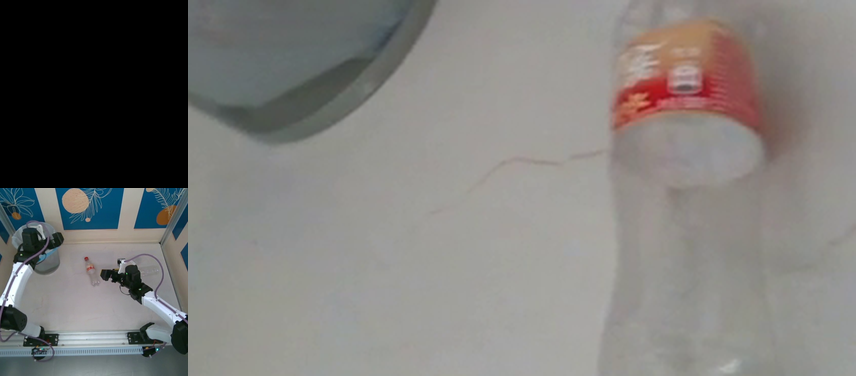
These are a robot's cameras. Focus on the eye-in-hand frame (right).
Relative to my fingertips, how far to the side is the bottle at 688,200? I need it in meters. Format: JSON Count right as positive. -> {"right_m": 0.064}
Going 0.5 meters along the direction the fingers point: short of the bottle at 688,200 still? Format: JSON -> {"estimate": false}
